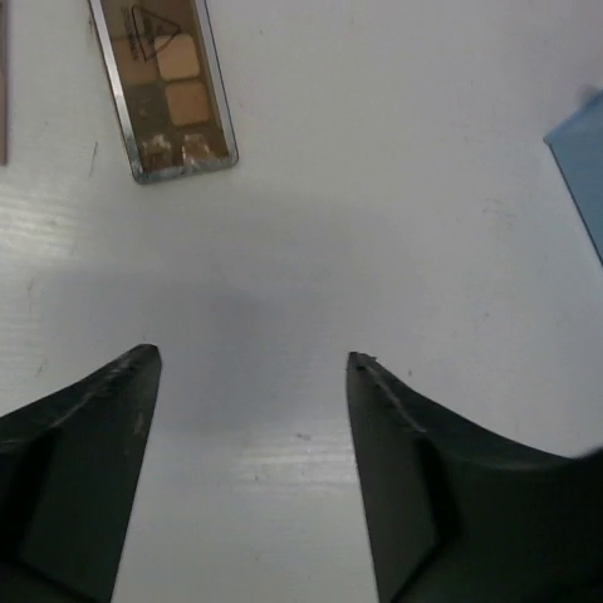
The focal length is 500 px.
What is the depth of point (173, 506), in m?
0.265
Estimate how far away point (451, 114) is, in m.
0.284
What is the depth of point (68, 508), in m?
0.088
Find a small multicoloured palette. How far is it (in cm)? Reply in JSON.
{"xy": [157, 43], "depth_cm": 22.4}
